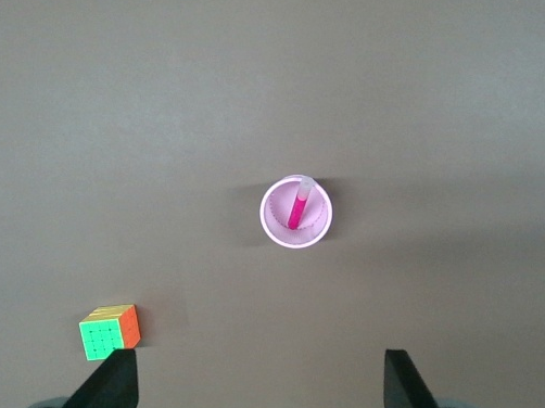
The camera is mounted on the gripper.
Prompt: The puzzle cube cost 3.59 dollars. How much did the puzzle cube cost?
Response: The puzzle cube cost 3.59 dollars.

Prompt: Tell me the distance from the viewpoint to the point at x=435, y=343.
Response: Approximately 0.634 m.

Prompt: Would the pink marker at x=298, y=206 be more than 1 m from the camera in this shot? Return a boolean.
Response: false

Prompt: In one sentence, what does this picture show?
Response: A pink marker stands in a light pink cup on a plain grey surface, with a colourful puzzle cube near the dark gripper fingers.

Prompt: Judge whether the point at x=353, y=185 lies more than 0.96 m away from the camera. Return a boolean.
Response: false

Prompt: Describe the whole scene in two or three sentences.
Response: The camera looks down on a plain grey surface with a round pink cup near the middle, holding a pink marker. A puzzle cube with green, yellow and orange faces sits toward the lower left. Two dark gripper fingers poke into view along the bottom edge.

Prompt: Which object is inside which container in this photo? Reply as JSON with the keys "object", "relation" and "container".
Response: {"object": "pink marker", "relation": "in", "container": "cup"}

